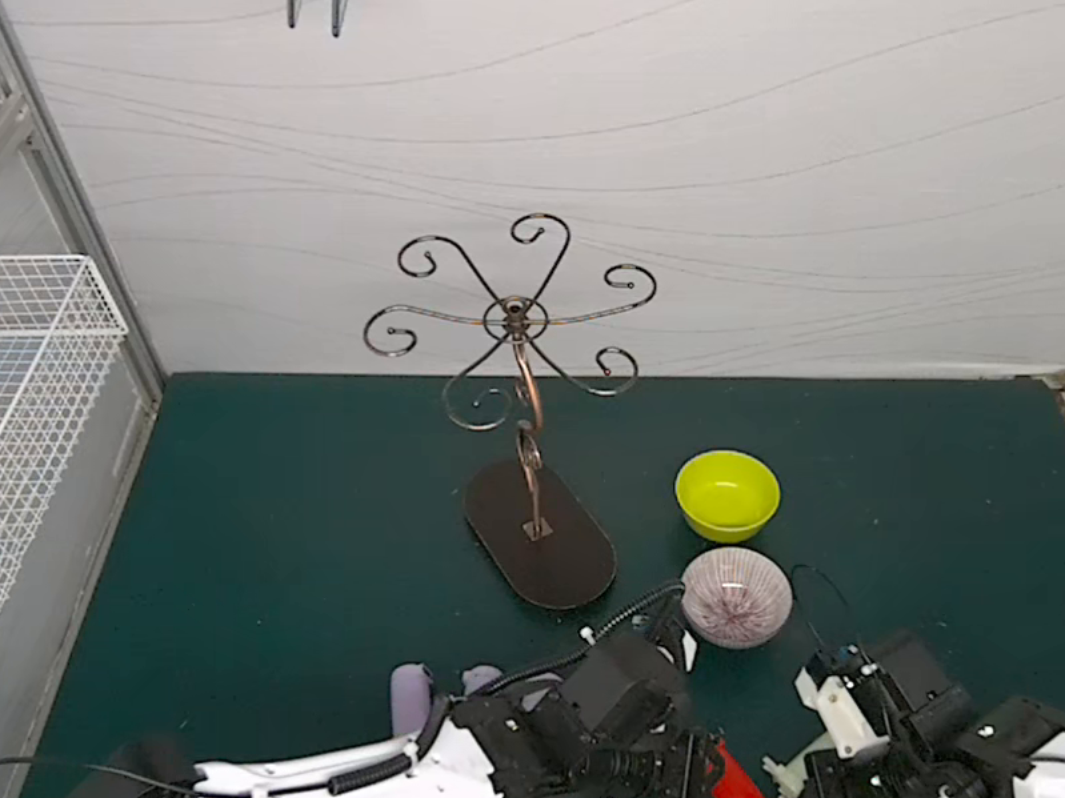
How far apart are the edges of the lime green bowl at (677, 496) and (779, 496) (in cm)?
11.4
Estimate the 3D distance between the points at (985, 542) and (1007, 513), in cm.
4.3
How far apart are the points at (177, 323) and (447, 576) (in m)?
0.468
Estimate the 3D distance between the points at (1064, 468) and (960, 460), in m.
0.124
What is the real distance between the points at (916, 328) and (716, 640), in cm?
50.6
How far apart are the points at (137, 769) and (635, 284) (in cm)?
56.5
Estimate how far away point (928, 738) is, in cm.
66.8
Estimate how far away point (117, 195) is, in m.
1.048
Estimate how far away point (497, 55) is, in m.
0.946
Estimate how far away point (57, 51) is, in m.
0.930
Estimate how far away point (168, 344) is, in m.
1.218
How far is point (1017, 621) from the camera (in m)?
1.021
